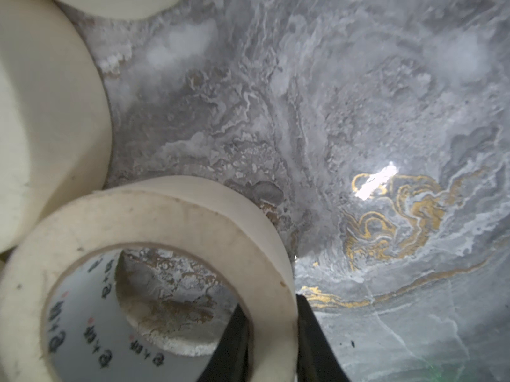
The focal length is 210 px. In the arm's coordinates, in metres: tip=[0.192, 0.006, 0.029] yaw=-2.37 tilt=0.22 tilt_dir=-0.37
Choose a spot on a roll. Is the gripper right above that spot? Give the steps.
Roll: at (64, 333)
Spot straight below the gripper: (276, 308)
Gap right in the image: about -0.089 m
Gap up in the image: about -0.007 m
Image right, in the arm's axes = (cos(yaw), sin(yaw)) = (cos(-2.37), sin(-2.37)) = (-0.717, -0.697)
Image up, in the arm's axes = (-sin(yaw), cos(yaw)) = (0.697, -0.717)
Move = gap right * image right + gap up * image up = -0.089 * (-0.717, -0.697) + (-0.007) * (0.697, -0.717) = (0.059, 0.067) m
Goal = tip + move = (0.192, 0.006) + (0.059, 0.067) = (0.251, 0.073) m
Distance to move = sqrt(0.059^2 + 0.067^2) = 0.089 m
Lined up (within 0.02 m)? 0.089 >= 0.02, so no
